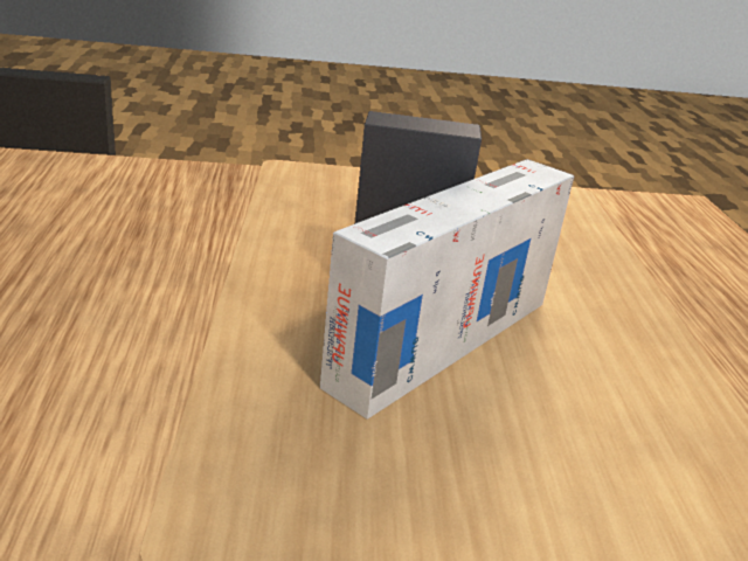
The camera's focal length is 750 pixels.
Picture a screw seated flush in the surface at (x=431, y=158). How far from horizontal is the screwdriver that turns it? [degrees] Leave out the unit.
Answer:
0
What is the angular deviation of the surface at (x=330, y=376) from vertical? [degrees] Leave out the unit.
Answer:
0
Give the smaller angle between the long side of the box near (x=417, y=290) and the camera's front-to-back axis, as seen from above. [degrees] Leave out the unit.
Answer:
38
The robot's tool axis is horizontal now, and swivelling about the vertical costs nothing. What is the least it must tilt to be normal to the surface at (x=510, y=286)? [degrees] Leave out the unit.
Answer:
0
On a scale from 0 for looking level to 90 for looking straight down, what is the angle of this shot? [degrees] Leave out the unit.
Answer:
29
